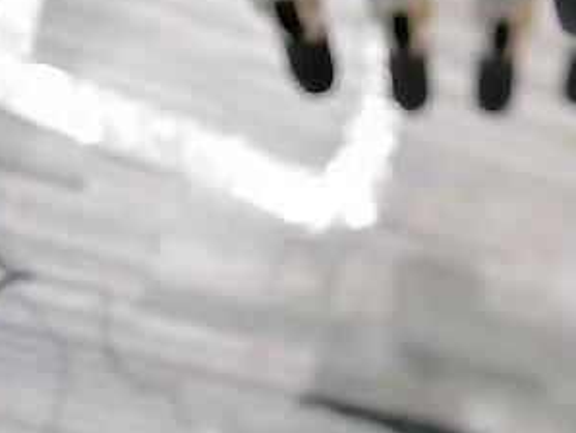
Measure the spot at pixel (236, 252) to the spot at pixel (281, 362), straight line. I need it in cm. 11.4 cm
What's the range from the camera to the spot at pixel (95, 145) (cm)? 60.7 cm
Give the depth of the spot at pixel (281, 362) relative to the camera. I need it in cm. 55.7 cm
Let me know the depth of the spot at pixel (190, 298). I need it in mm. 576 mm
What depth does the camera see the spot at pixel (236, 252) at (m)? 0.589 m
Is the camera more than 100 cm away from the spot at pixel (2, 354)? no
